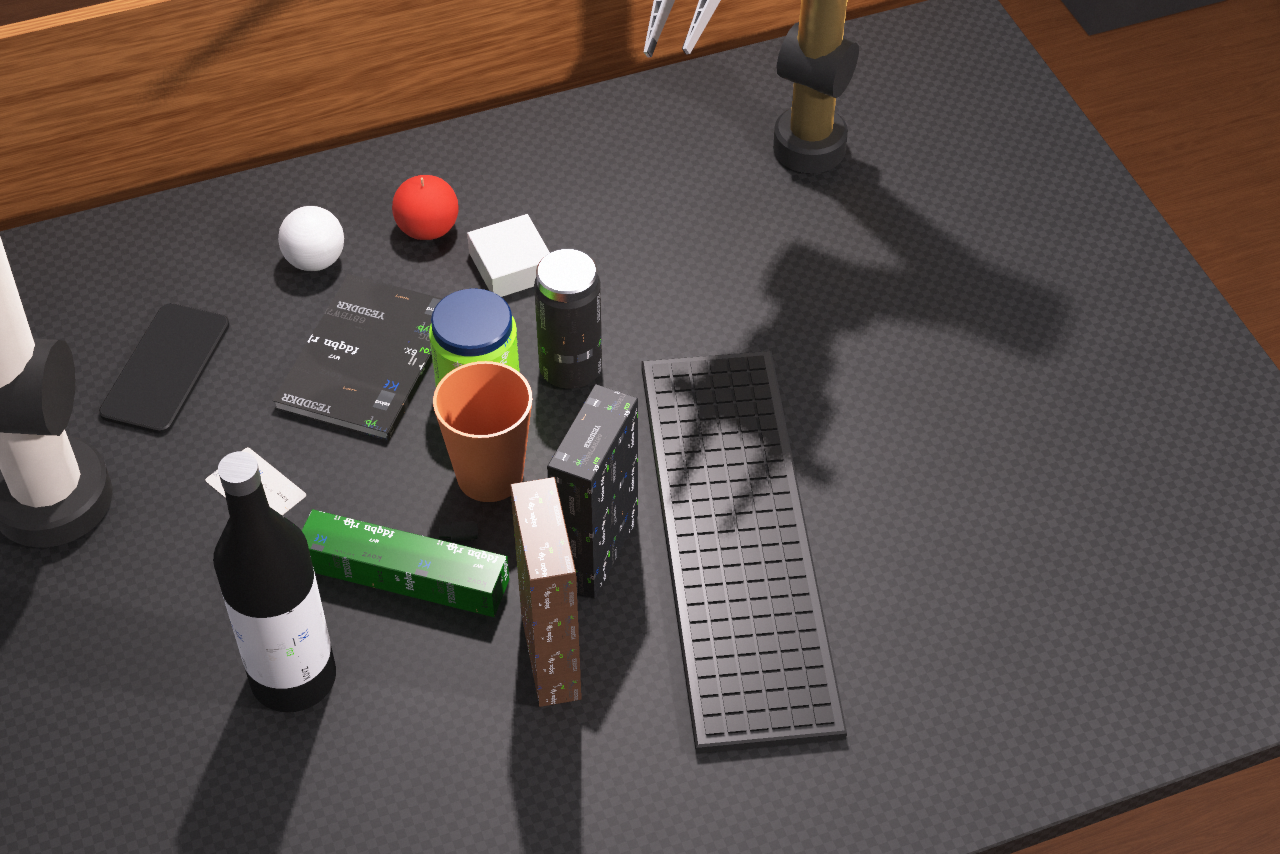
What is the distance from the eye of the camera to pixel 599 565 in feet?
5.663

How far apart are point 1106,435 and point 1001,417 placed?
3.99 inches

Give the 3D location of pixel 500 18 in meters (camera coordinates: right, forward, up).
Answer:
(-0.158, 2.184, 0.462)

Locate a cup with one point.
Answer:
[485,411]

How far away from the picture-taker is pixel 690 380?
1892 mm

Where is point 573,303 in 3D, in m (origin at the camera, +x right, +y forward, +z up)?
(-0.062, 1.804, 0.115)

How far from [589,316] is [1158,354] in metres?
0.577

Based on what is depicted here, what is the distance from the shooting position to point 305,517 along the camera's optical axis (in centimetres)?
180.5

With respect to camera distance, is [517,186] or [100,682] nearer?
[100,682]

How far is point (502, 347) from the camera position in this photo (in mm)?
1812

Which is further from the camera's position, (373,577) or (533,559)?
(373,577)

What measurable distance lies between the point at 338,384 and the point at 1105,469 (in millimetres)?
745

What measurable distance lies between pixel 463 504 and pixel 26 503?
39.8cm

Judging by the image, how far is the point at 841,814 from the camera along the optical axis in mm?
1616

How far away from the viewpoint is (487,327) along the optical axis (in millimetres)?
1806

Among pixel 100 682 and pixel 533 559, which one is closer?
pixel 533 559

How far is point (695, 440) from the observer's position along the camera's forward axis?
184.1cm

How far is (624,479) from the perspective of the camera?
67.40 inches
